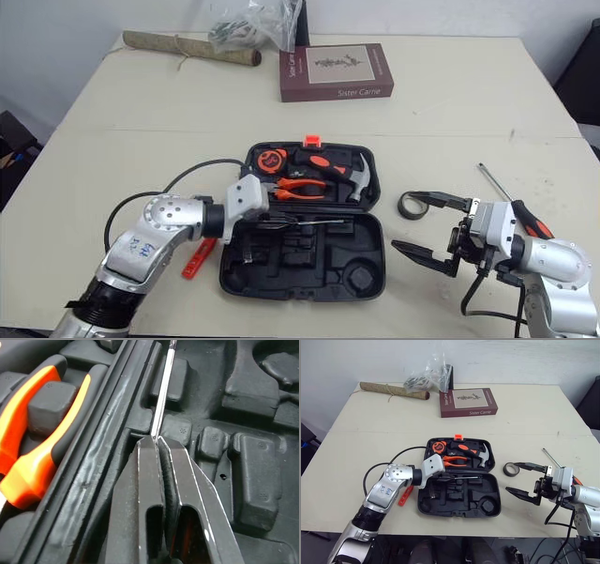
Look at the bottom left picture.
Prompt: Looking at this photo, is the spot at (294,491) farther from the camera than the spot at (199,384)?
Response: no

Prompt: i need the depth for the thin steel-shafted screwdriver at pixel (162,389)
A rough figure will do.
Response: 132 millimetres

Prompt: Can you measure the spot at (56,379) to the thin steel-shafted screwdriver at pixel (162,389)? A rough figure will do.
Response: 70 millimetres

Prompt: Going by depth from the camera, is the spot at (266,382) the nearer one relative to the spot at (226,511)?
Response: no

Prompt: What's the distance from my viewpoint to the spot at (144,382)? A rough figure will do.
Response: 125 millimetres

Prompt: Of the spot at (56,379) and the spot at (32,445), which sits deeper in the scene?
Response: the spot at (56,379)

